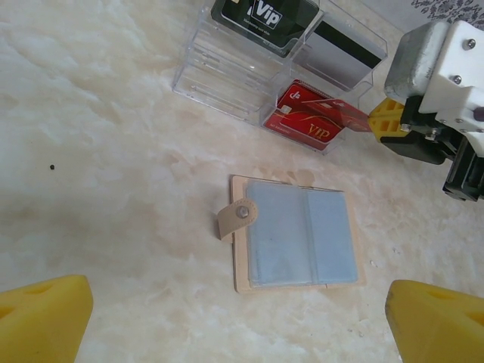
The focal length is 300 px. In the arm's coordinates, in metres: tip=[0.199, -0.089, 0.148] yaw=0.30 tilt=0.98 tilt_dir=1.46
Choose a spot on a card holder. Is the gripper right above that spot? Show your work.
Card holder: at (295, 231)
Spot straight below the gripper: (134, 303)
Gap right in the picture ≈ 0.138 m
Gap up in the picture ≈ 0.068 m
Picture right, in the arm's axes = (cos(yaw), sin(yaw)) = (cos(0.30), sin(0.30)) = (0.955, 0.296)
Picture up, in the arm's axes = (-sin(yaw), cos(yaw)) = (-0.296, 0.955)
Move = gap right · picture right + gap up · picture up = 0.138 · (0.955, 0.296) + 0.068 · (-0.296, 0.955) = (0.112, 0.106) m
New position = tip + move = (0.199, -0.089) + (0.112, 0.106) = (0.311, 0.017) m
Length of the move = √(0.112² + 0.106²) = 0.154 m
Lined up (within 0.02 m)? 0.154 ≥ 0.02, so no
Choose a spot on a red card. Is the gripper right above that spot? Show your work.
Red card: at (344, 114)
Spot straight below the gripper: (134, 303)
Gap right in the picture ≈ 0.178 m
Gap up in the picture ≈ 0.190 m
Picture right, in the arm's axes = (cos(yaw), sin(yaw)) = (cos(0.30), sin(0.30)) = (0.955, 0.296)
Picture up, in the arm's axes = (-sin(yaw), cos(yaw)) = (-0.296, 0.955)
Move = gap right · picture right + gap up · picture up = 0.178 · (0.955, 0.296) + 0.190 · (-0.296, 0.955) = (0.114, 0.234) m
New position = tip + move = (0.199, -0.089) + (0.114, 0.234) = (0.313, 0.145) m
Length of the move = √(0.114² + 0.234²) = 0.260 m
Lined up (within 0.02 m)? 0.260 ≥ 0.02, so no
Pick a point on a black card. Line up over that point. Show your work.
Black card: at (265, 15)
Spot straight below the gripper: (134, 303)
Gap right in the picture ≈ 0.064 m
Gap up in the picture ≈ 0.246 m
Picture right, in the arm's axes = (cos(yaw), sin(yaw)) = (cos(0.30), sin(0.30)) = (0.955, 0.296)
Picture up, in the arm's axes = (-sin(yaw), cos(yaw)) = (-0.296, 0.955)
Move = gap right · picture right + gap up · picture up = 0.064 · (0.955, 0.296) + 0.246 · (-0.296, 0.955) = (-0.012, 0.254) m
New position = tip + move = (0.199, -0.089) + (-0.012, 0.254) = (0.187, 0.165) m
Length of the move = √((-0.012)² + 0.254²) = 0.254 m
Lined up before the move (within 0.02 m)? 0.254 ≥ 0.02, so no
